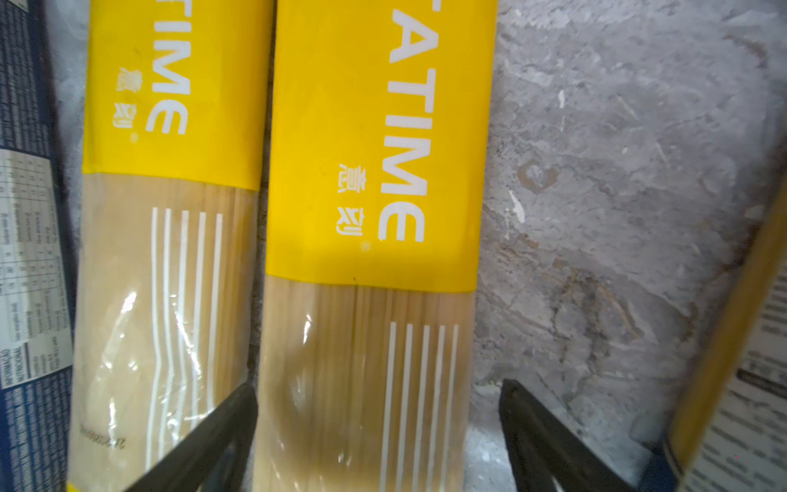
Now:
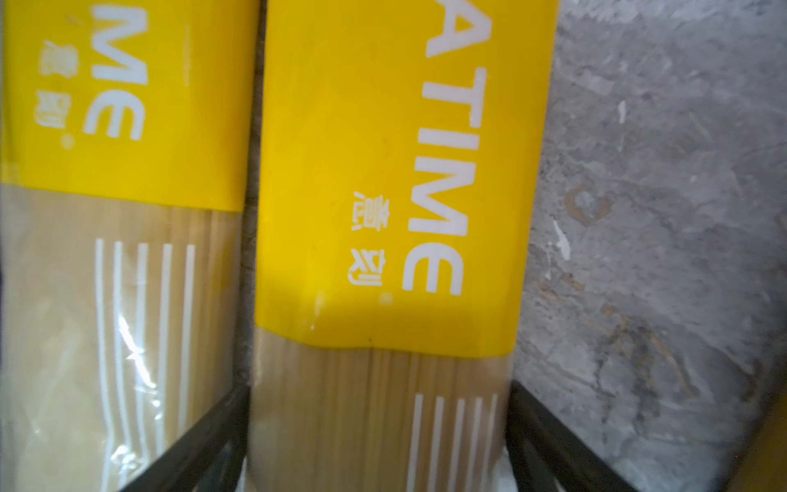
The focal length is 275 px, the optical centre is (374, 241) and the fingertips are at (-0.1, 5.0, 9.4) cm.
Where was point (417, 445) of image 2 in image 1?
[393, 363]
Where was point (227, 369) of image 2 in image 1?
[246, 317]
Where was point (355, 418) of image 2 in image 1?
[344, 341]
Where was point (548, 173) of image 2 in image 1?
[503, 152]
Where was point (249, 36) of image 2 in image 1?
[263, 57]
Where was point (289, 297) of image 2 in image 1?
[291, 247]
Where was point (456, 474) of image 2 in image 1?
[425, 387]
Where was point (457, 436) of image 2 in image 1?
[425, 356]
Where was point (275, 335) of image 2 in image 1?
[281, 278]
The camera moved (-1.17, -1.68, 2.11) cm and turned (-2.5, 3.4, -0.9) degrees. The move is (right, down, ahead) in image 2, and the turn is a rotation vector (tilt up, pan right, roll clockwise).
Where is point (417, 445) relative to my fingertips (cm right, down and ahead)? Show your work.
Match in image 1: (393, 363)
Lens distortion: small
Corrected for the turn = (393, 363) rotated by (2.5, -3.4, 0.9) degrees = (375, 349)
Shift in y = 349 - 445 = -96 px
Pixels from centre = 349 - 241 = 108 px
Depth = (focal length * move down - pixels from centre * move ahead) / shift = (275 * (-1.68) - 108 * 2.11) / (-96) = (-462 - 227.88) / (-96) = -689.88 / (-96) = 7.2 cm
Right of the camera: about 1.1 cm
Down from the camera: about 5.0 cm
From the fingertips = (right, down, depth) - fingertips = (1.1, 5.0, 7.2) - (-0.1, 5.0, 9.4) = (1.2, 0.0, -2.2) cm
Would closing now pinch that exact spot? maybe
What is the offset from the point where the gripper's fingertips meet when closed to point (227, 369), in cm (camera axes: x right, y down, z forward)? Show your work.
Match in image 1: (246, 317)
Lens distortion: small
Corrected for the turn = (246, 317) rotated by (2.5, -3.4, 0.9) degrees = (226, 304)
Shift in y = 304 - 369 = -65 px
Pixels from centre = 304 - 241 = 63 px
Depth = (focal length * move down - pixels from centre * move ahead) / shift = (275 * (-1.68) - 63 * 2.11) / (-65) = (-462 - 132.93) / (-65) = -594.93 / (-65) = 9.2 cm
Right of the camera: about -4.9 cm
Down from the camera: about 4.0 cm
From the fingertips = (right, down, depth) - fingertips = (-4.9, 4.0, 9.2) - (-0.1, 5.0, 9.4) = (-4.8, -1.0, -0.2) cm
Would closing now pinch that exact spot? maybe
